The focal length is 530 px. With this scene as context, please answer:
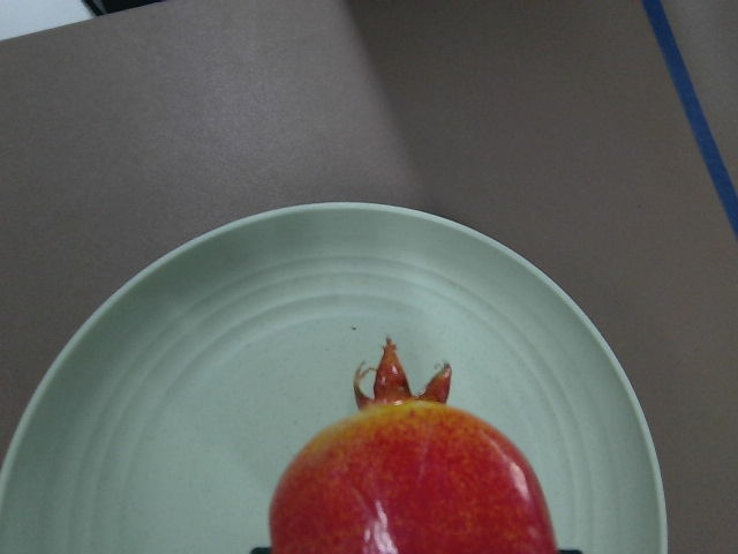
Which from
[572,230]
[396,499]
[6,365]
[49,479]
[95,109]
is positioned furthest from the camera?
[572,230]

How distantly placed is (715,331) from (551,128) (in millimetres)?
120

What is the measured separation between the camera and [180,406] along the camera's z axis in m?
0.199

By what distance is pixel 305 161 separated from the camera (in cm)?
22.9

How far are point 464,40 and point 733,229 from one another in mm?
157

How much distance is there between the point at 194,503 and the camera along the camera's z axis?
7.71 inches

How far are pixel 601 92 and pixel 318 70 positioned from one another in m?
0.136

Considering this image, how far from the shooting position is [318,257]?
208 mm

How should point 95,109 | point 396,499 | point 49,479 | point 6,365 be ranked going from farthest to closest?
point 95,109, point 6,365, point 49,479, point 396,499

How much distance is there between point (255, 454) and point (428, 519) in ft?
0.268

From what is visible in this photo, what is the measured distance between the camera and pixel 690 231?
25.1 cm

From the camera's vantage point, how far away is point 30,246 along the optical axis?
0.683ft

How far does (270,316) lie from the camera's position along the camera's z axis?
0.208 m

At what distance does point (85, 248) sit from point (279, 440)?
0.353ft

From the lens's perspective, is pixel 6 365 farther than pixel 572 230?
No

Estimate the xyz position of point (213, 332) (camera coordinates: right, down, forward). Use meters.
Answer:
(-0.059, 0.022, 0.202)

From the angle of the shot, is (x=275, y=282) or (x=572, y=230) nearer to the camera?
(x=275, y=282)

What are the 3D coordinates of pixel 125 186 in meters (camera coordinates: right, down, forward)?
(-0.100, -0.036, 0.217)

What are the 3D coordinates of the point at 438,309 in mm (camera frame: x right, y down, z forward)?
(28, 14, 217)

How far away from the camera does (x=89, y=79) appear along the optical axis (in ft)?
0.728

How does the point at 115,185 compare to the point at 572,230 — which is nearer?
the point at 115,185

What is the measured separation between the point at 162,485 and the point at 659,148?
0.263 metres

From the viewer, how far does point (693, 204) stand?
0.253m
